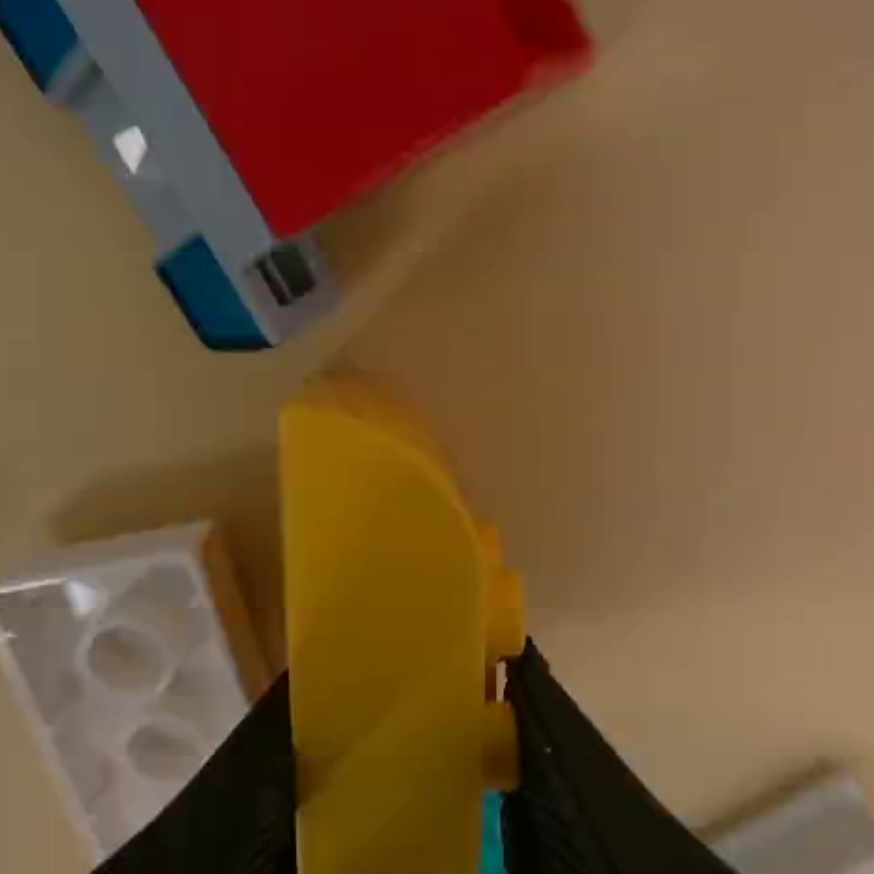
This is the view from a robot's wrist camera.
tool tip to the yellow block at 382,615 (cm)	3.2
